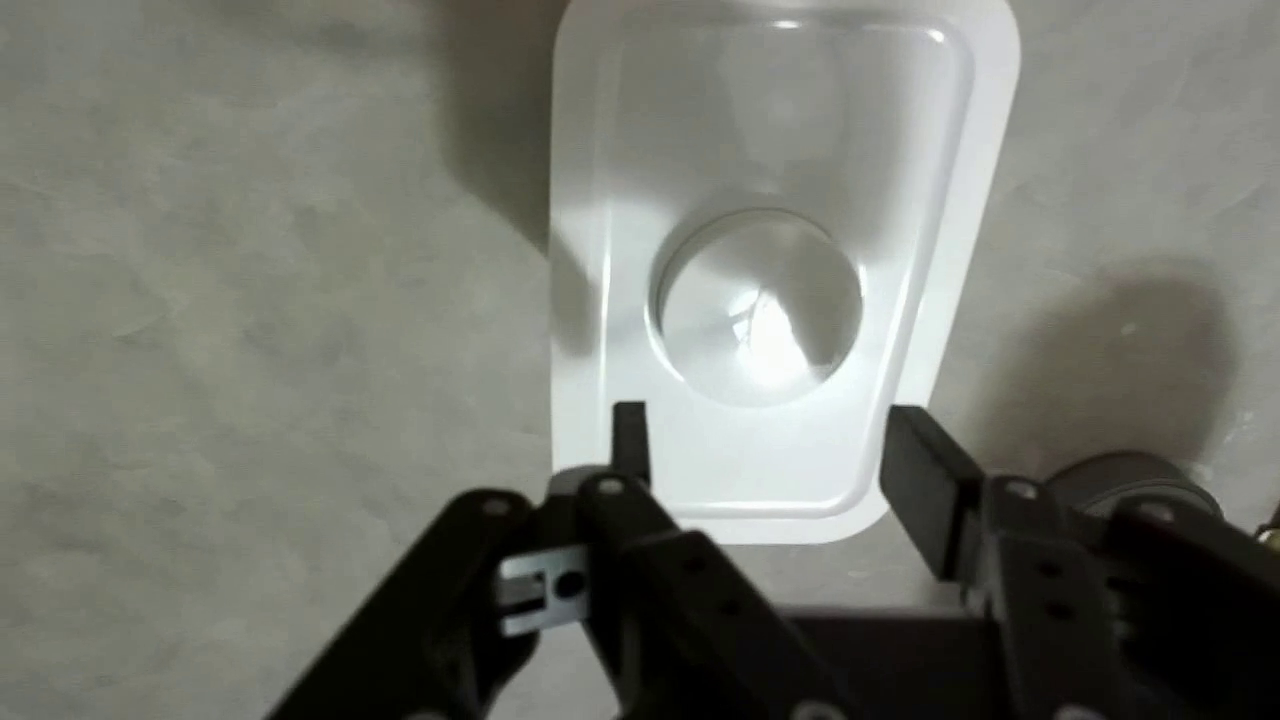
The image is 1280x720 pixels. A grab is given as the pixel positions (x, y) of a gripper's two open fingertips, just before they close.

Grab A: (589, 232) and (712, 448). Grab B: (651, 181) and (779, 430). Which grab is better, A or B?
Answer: B

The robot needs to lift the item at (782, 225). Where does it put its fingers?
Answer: [[641, 376], [864, 222]]

